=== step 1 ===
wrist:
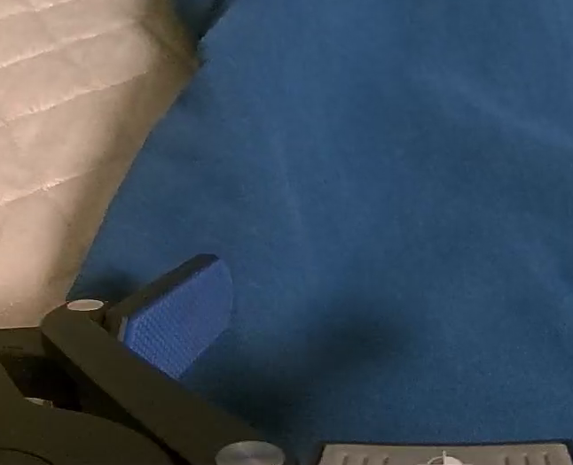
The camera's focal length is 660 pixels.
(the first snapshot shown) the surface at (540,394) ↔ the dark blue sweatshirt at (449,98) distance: 12.9 cm
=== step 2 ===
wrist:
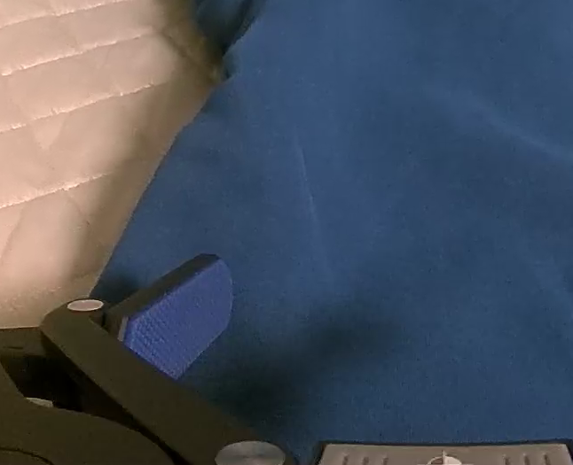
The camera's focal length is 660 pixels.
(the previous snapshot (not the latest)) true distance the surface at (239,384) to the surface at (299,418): 1.8 cm
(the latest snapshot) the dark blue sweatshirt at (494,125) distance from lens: 26.2 cm
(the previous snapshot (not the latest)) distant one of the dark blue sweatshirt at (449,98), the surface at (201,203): The dark blue sweatshirt at (449,98)
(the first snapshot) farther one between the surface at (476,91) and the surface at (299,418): The surface at (476,91)
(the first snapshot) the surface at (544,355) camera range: 18.9 cm
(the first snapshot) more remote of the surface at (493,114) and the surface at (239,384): The surface at (493,114)
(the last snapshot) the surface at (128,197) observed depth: 23.8 cm
